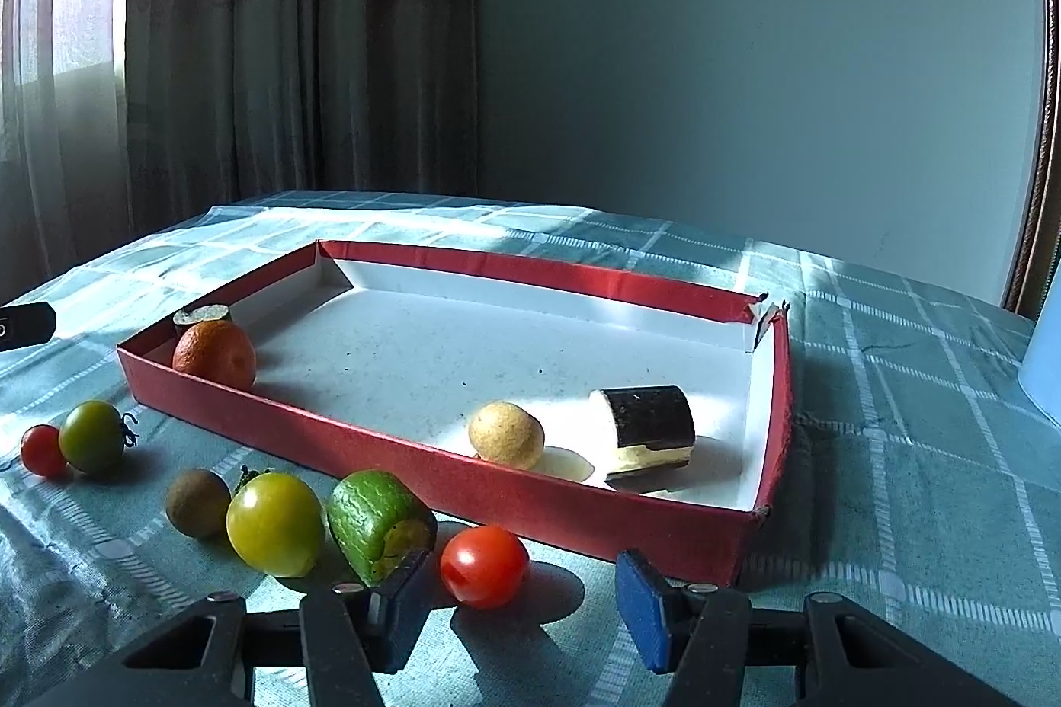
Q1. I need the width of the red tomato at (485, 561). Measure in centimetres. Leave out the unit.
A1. 2.5

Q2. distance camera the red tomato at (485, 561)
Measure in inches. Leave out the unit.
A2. 6.5

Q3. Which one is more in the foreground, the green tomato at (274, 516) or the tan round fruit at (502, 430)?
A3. green tomato

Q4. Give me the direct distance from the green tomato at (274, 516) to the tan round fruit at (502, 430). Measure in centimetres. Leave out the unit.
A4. 8.9

